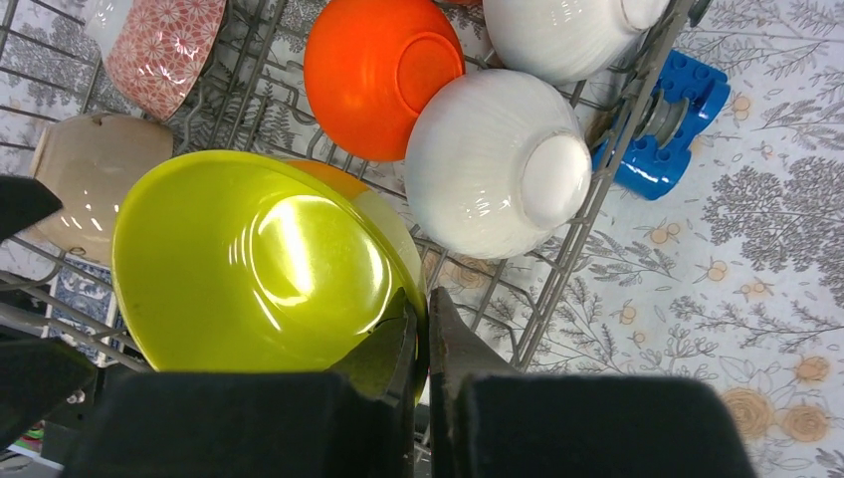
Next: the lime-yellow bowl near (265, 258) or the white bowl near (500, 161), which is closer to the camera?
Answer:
The lime-yellow bowl.
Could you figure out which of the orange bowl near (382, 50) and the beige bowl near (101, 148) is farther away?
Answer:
The beige bowl.
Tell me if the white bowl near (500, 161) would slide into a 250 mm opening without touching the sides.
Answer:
Yes.
